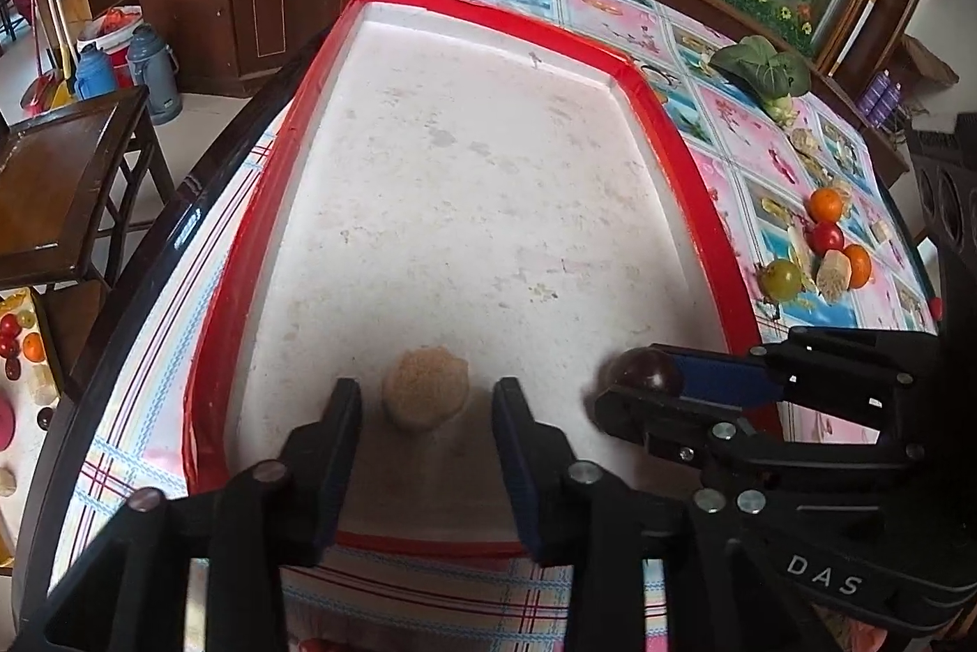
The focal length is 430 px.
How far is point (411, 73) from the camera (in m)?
0.23
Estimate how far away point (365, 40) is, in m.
0.24
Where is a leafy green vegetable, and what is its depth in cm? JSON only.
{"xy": [763, 65], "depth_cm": 33.1}
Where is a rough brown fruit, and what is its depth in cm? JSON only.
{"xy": [425, 387], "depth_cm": 11.1}
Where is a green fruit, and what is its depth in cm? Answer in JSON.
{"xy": [780, 278], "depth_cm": 18.3}
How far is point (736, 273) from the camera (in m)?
0.16
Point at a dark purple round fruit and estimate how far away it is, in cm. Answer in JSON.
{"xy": [641, 373], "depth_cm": 12.8}
